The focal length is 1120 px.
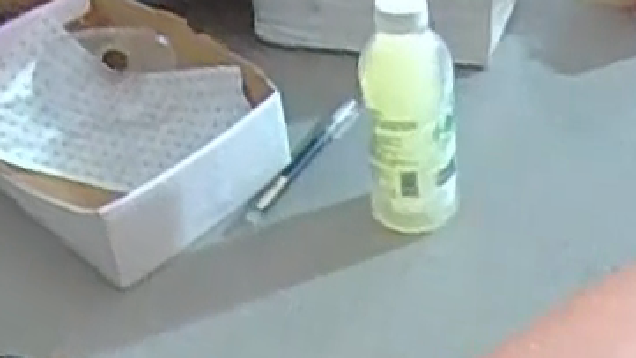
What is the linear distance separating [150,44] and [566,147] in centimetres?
31.8

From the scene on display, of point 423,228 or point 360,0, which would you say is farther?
point 360,0

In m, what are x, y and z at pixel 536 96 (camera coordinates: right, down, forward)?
(0.166, -0.063, 0.844)

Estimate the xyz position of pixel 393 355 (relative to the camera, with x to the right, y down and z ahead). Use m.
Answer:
(0.048, 0.111, 0.716)

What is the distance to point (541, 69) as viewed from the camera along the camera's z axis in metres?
0.880

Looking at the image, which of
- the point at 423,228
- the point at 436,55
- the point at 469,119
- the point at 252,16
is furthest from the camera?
the point at 252,16

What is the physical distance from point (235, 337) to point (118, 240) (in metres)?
0.099

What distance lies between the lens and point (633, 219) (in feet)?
2.681

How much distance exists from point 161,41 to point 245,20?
9.1cm

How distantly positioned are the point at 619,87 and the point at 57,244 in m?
0.432

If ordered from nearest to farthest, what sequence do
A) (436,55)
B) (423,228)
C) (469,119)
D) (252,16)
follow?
1. (436,55)
2. (423,228)
3. (469,119)
4. (252,16)

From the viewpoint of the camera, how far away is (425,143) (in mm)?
689

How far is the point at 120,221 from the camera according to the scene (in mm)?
706

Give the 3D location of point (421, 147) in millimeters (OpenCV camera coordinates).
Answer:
(64, -20, 689)

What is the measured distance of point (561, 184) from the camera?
804 millimetres

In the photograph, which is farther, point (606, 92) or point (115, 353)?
point (606, 92)

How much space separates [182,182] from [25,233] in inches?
5.37

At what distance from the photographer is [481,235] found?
755mm

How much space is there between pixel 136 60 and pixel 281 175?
0.175m

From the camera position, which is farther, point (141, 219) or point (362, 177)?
point (362, 177)

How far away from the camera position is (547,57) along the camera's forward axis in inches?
35.52

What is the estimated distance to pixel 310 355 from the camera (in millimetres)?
704

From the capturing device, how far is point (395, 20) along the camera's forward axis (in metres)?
0.648
